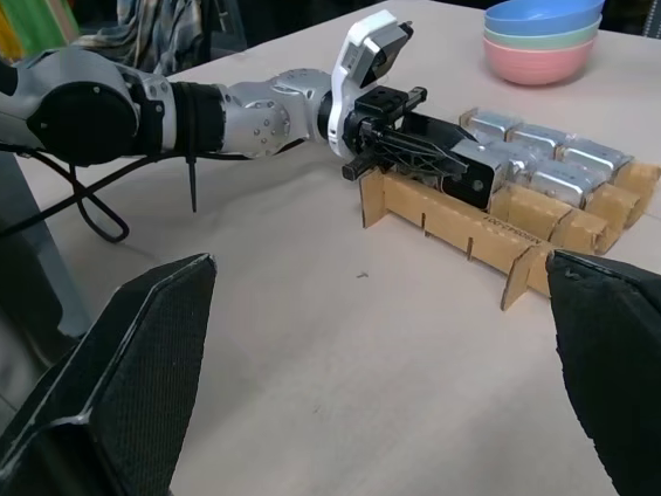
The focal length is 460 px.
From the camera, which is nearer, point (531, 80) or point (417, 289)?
point (417, 289)

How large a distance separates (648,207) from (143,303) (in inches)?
16.74

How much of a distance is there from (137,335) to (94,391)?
0.01m

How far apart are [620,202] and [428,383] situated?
198 millimetres

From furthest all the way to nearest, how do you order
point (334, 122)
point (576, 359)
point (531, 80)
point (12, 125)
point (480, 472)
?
point (531, 80)
point (334, 122)
point (12, 125)
point (480, 472)
point (576, 359)

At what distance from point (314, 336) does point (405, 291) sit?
0.246 ft

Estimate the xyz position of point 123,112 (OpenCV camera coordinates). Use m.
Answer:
(-0.144, -0.094, 0.316)

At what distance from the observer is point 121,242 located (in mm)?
417

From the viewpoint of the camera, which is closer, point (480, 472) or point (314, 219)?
point (480, 472)

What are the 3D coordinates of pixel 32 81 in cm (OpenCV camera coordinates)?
(-19.4, -10.8, 29.4)

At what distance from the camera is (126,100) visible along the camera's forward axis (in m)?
0.32

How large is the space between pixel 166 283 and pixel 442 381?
0.782ft

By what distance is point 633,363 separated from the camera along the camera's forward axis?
70mm

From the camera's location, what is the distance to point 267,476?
0.836ft

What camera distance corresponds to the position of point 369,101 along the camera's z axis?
37.1 cm

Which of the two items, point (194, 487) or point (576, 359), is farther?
point (194, 487)

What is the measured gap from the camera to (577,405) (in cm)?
8.6

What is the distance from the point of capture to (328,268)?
1.209ft

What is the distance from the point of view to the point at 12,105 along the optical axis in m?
0.29

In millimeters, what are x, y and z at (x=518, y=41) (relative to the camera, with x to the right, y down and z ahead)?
(210, -231, 502)

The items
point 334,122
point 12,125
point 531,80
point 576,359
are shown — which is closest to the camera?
point 576,359

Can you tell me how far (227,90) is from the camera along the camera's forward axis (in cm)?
38.5

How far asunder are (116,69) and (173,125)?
55 mm
